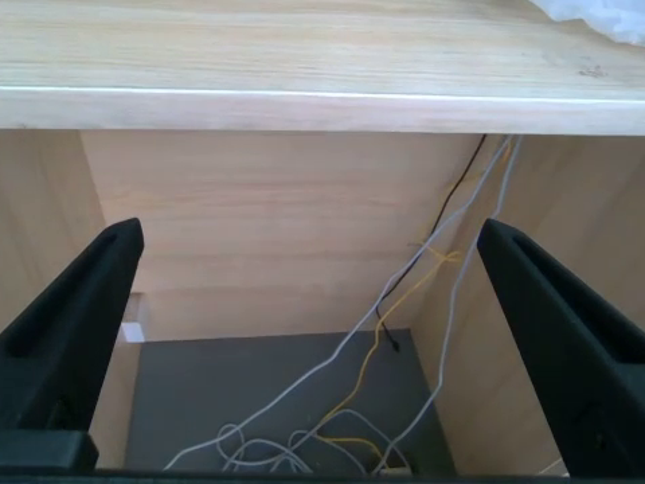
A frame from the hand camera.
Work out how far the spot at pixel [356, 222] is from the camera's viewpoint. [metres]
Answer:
Approximately 0.933 m.
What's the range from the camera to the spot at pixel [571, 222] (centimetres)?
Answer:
Approximately 71.2 cm.
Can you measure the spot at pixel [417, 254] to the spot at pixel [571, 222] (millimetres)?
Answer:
Approximately 360 mm.
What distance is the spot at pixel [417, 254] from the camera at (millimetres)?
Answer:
Approximately 1029 mm.
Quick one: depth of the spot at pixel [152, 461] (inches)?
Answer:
Approximately 36.8 in.
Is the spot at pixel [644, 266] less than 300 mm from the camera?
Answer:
No.
